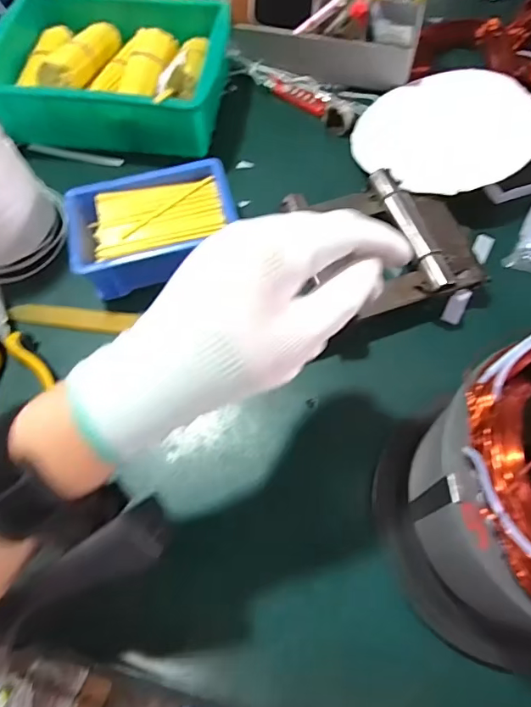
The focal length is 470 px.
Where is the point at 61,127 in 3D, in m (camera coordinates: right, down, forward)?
(-0.214, -0.240, 0.517)

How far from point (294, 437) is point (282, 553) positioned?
3.49 inches

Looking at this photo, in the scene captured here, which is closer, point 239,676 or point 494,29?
point 239,676

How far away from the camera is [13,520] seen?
0.227 m

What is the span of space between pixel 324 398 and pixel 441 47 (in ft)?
1.602

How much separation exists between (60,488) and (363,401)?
24.6 cm

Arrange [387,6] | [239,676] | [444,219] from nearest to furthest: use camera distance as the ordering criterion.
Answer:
[239,676], [444,219], [387,6]

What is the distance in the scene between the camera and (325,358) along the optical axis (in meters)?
0.423

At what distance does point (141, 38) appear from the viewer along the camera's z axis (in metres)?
0.520

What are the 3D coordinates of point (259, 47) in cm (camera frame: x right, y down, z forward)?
(-0.6, -36.9, 56.2)

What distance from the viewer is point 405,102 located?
0.523 meters

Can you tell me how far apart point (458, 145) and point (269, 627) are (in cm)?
47.6

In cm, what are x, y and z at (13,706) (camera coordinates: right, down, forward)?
(-29.1, 41.3, 60.2)

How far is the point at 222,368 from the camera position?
20.9 centimetres

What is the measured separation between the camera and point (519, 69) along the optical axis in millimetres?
536

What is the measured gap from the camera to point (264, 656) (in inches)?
13.38

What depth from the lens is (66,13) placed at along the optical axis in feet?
1.830

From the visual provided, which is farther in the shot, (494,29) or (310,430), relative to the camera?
(494,29)

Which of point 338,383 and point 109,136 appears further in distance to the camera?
point 109,136

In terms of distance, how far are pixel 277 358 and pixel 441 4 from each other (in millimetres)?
695

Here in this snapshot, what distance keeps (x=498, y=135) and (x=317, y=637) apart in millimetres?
489

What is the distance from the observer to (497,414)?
8.33 inches

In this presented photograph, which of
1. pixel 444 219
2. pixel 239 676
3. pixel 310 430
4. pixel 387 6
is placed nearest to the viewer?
pixel 239 676
